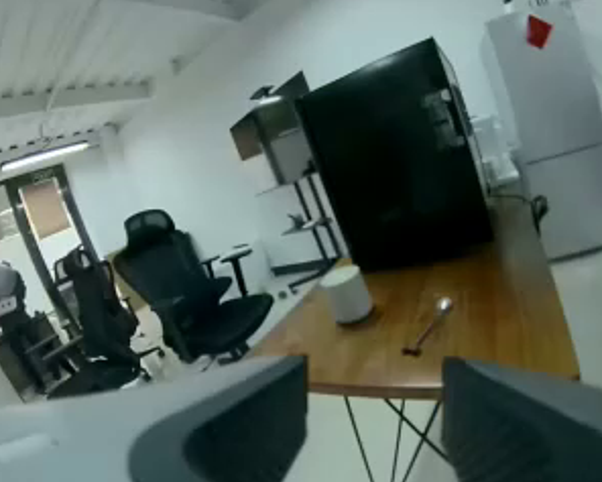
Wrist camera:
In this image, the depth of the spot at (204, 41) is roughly 305 centimeters.
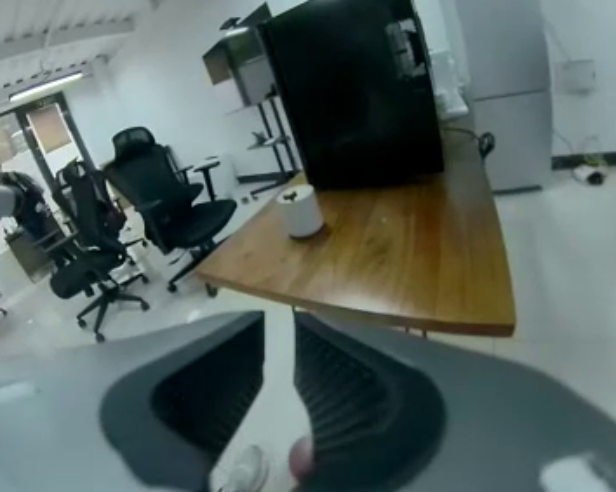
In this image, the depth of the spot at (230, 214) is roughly 166 centimeters.
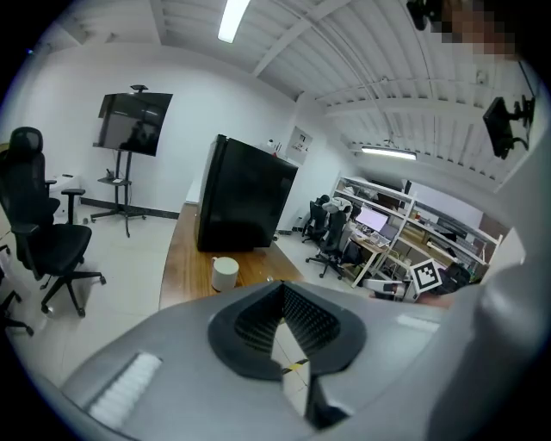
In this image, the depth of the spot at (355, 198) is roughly 304 centimeters.
